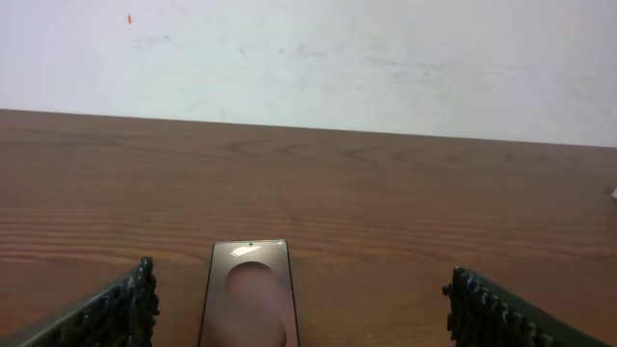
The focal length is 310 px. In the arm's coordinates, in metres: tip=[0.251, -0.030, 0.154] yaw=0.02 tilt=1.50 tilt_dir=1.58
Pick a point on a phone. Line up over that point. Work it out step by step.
Phone: at (249, 301)
Going straight down, the gripper lands: below the image
Offset right in the image ≈ -0.034 m
Offset up in the image ≈ 0.114 m
Image right, in the arm's axes = (cos(yaw), sin(yaw)) = (cos(0.02), sin(0.02)) = (1.000, 0.020)
Image up, in the arm's axes = (-sin(yaw), cos(yaw)) = (-0.020, 1.000)
Move = offset right × image right + offset up × image up = -0.034 × (1.000, 0.020) + 0.114 × (-0.020, 1.000) = (-0.036, 0.113) m
New position = tip + move = (0.251, -0.030) + (-0.036, 0.113) = (0.215, 0.083) m
Length of the move = √((-0.036)² + 0.113²) = 0.119 m
Lined up before moving (within 0.02 m)? 0.119 ≥ 0.02, so no
